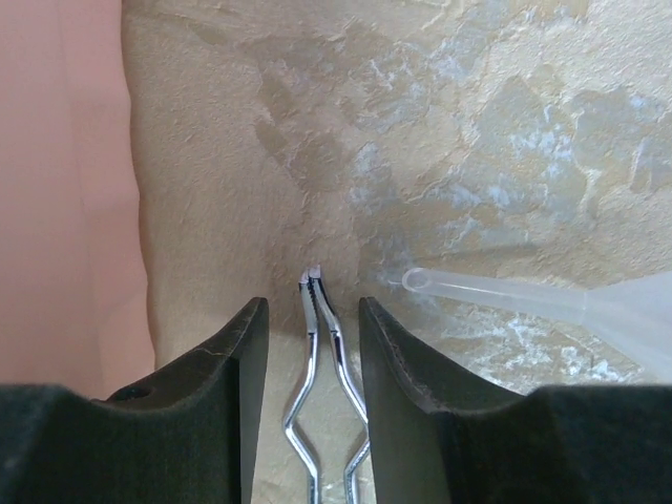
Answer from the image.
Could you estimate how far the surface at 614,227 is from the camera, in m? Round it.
0.14 metres

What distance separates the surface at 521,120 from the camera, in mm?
132 millimetres

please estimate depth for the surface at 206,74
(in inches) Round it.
6 inches

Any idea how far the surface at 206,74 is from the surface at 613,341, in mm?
152 millimetres

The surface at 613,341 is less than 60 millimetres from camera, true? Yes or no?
No

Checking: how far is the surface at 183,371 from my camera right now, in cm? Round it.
8 centimetres

